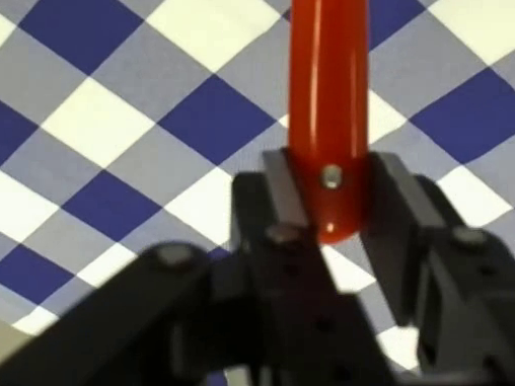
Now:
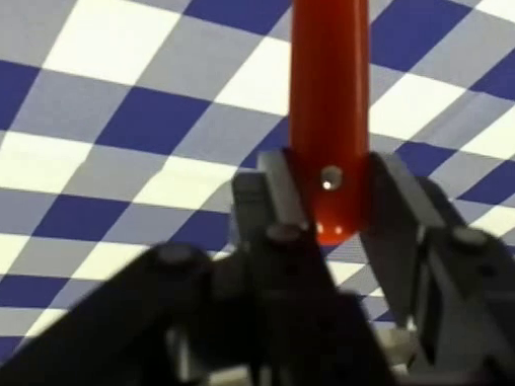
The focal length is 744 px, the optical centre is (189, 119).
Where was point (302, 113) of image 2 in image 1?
moved
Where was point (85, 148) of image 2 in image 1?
out of view
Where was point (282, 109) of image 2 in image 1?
out of view
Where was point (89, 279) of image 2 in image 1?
[61, 141]
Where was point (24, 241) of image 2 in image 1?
[9, 35]
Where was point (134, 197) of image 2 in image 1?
[151, 15]
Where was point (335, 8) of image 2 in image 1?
moved
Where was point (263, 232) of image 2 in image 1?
on the gripper
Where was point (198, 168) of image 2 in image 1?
out of view
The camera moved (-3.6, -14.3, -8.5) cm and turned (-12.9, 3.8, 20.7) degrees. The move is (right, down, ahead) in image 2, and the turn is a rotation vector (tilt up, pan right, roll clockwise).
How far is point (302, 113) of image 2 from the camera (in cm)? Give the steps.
Match in image 1: it moved, so can't triangulate
Estimated depth ≈ 15.9 cm
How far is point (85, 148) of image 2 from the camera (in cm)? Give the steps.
Match in image 1: out of view, so can't triangulate
Estimated depth ≈ 34.8 cm
